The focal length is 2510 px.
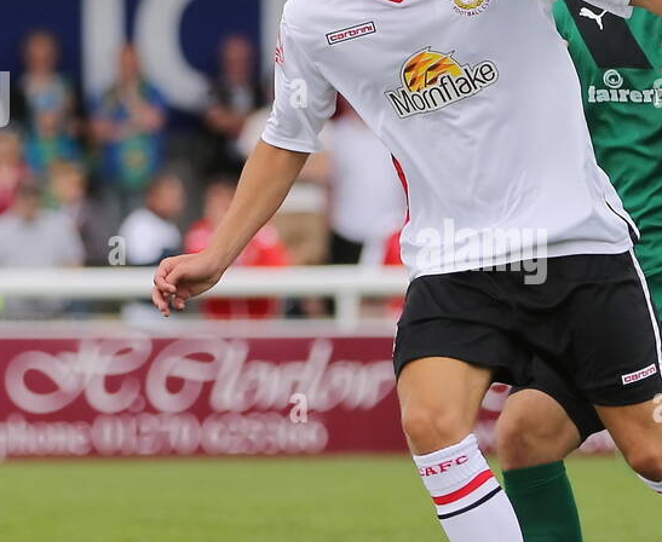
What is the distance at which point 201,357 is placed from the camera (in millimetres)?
15459

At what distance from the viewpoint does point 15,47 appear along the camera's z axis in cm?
2078

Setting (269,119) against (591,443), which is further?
(591,443)

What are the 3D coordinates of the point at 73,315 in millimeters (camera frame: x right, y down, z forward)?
(-1650, 284, 16250)

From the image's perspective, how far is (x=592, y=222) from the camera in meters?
6.12

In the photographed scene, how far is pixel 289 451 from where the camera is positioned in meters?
15.7

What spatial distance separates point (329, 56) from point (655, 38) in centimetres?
97

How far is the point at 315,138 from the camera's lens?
6.40m

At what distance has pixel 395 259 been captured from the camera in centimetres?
1679

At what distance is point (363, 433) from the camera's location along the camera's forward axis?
15.7m

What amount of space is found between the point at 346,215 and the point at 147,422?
2.90m

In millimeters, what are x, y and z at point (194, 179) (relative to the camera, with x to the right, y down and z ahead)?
(-1083, -725, 20083)

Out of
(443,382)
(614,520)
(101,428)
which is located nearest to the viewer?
(443,382)

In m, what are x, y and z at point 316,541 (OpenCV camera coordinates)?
(-0.06, 1.16, 10.75)

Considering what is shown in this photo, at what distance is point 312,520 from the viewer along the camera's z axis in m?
11.7

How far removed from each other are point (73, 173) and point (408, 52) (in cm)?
1148

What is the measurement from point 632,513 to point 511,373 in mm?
6074

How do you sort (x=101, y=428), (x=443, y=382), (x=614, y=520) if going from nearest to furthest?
1. (x=443, y=382)
2. (x=614, y=520)
3. (x=101, y=428)

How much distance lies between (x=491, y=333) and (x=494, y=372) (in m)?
0.10

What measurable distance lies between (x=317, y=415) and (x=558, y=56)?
966cm

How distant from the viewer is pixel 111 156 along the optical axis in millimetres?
18597

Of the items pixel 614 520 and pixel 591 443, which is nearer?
pixel 614 520

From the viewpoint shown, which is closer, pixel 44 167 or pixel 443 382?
pixel 443 382
